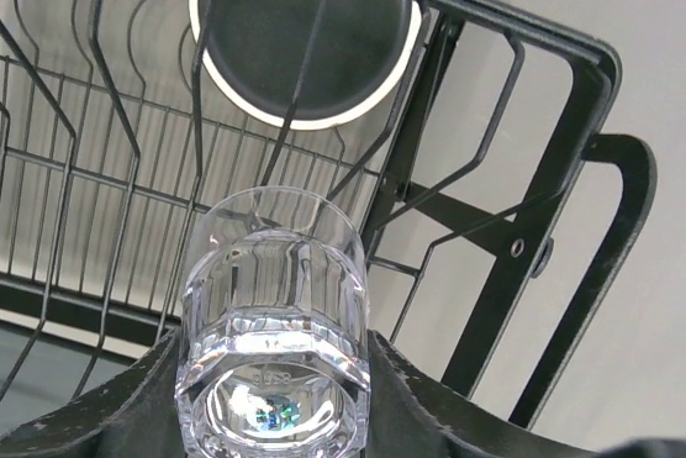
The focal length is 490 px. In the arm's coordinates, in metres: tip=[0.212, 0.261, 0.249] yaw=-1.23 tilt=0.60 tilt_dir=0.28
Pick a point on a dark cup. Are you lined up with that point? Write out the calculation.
Dark cup: at (304, 36)
Where the gripper would land if it went straight down: (278, 340)
Offset right in the image ≈ 0.012 m
Offset up in the image ≈ 0.104 m
Image right, in the arm's axes = (cos(yaw), sin(yaw)) = (cos(-1.23), sin(-1.23)) = (0.334, -0.942)
Image up, in the arm's axes = (-sin(yaw), cos(yaw)) = (0.942, 0.334)
Move = offset right · image right + offset up · image up = 0.012 · (0.334, -0.942) + 0.104 · (0.942, 0.334) = (0.102, 0.023) m
Goal = tip + move = (0.212, 0.261) + (0.102, 0.023) = (0.314, 0.284) m
Length of the move = √(0.102² + 0.023²) = 0.105 m
Lined up (within 0.02 m)? 0.105 ≥ 0.02, so no
